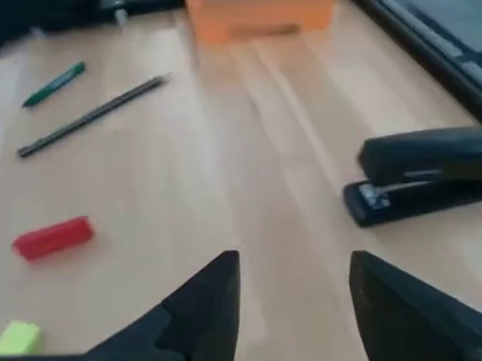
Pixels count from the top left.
Q1. Would a gripper starting at the right edge of the image have less or more risk of hitting the black pen seen at [26, 151] than one at the left edge?
A. less
B. more
A1. A. less

Q2. Coming at the red crayon from the side nearest the gripper: is that from the left or right in the image?
A. left
B. right
A2. B. right

Q3. If only the right half of the picture were kept, would the yellow eraser be cropped out?
A. no
B. yes
A3. B. yes

